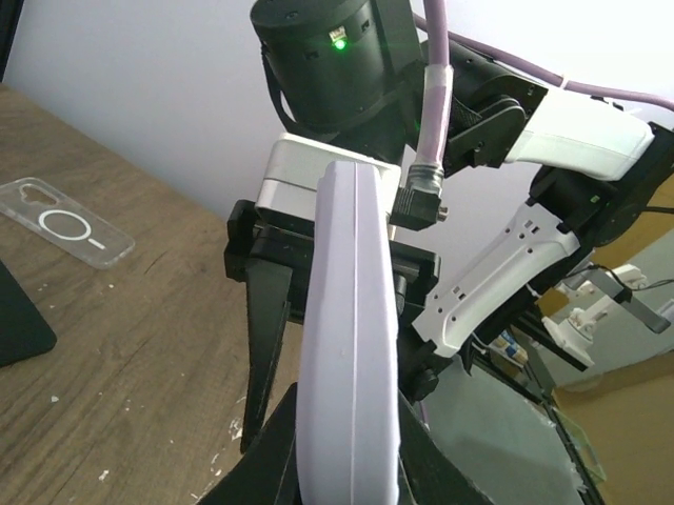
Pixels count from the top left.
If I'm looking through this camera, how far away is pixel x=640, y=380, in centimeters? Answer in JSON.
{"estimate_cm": 303.0}

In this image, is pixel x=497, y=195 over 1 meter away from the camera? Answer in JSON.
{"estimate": false}

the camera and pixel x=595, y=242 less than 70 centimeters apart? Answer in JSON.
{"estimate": true}

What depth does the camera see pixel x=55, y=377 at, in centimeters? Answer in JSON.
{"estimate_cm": 35.6}

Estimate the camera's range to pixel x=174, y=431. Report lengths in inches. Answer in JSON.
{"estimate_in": 15.0}

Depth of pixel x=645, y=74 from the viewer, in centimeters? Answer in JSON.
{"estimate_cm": 64.6}

